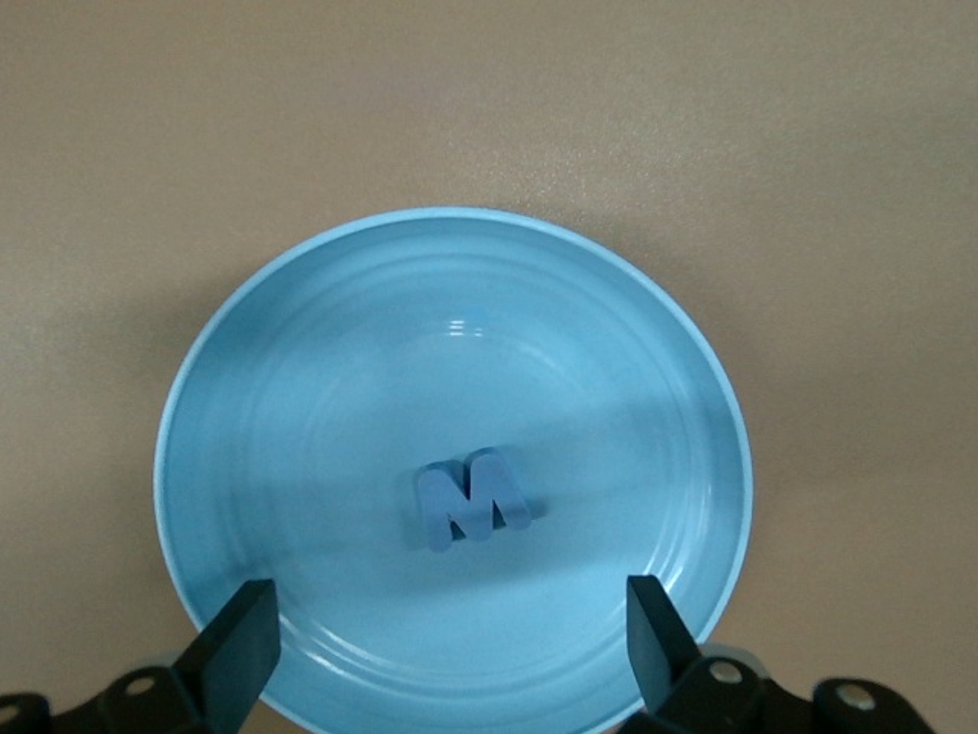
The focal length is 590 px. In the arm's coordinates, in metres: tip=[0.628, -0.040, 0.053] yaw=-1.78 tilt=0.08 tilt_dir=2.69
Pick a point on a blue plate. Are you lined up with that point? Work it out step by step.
Blue plate: at (413, 340)
Spot straight below the gripper: (462, 516)
Error right in the picture: about -0.016 m
Error up in the picture: about 0.061 m
Picture right, in the arm's axes = (cos(yaw), sin(yaw)) = (cos(-1.78), sin(-1.78)) = (-0.208, -0.978)
Picture up, in the arm's axes = (-sin(yaw), cos(yaw)) = (0.978, -0.208)
Move = error right * picture right + error up * picture up = -0.016 * (-0.208, -0.978) + 0.061 * (0.978, -0.208) = (0.063, 0.003) m
Goal = tip + move = (0.628, -0.040) + (0.063, 0.003) = (0.691, -0.037) m
Distance to move = sqrt(0.063^2 + 0.003^2) = 0.063 m
Lined up (within 0.02 m)? 0.063 >= 0.02, so no
